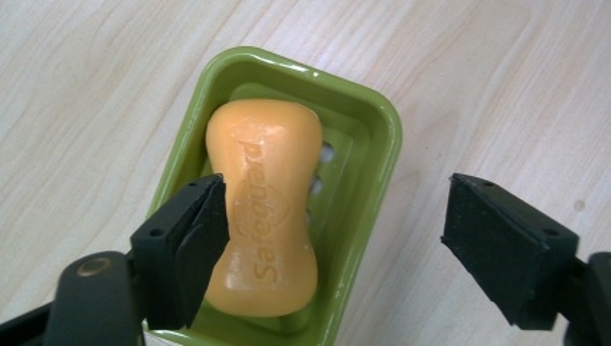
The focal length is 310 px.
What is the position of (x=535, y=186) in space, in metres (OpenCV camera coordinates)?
(0.127, 0.007, 0.172)

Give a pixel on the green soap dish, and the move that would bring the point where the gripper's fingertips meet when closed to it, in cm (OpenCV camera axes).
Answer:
(375, 123), offset (2.3, -3.0, 3.1)

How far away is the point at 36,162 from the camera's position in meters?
0.165

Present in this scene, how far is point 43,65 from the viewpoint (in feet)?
0.546

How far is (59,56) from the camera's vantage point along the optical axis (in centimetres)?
16.7

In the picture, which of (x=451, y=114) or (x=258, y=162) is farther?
(x=451, y=114)

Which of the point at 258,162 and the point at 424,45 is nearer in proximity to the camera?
the point at 258,162

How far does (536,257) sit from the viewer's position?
6.5cm

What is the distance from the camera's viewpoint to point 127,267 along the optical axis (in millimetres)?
63

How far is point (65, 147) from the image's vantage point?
16.6 cm

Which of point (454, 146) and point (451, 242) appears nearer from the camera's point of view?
point (451, 242)

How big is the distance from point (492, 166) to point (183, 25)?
0.186 meters

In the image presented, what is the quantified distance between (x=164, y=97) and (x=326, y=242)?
0.116 metres

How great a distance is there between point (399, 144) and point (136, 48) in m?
0.148

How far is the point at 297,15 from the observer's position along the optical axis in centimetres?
17.2

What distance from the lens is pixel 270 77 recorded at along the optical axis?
14.7 cm

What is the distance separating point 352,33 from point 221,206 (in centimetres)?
12.9

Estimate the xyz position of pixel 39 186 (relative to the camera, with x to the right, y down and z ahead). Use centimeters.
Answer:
(-14.2, 0.7, 16.5)
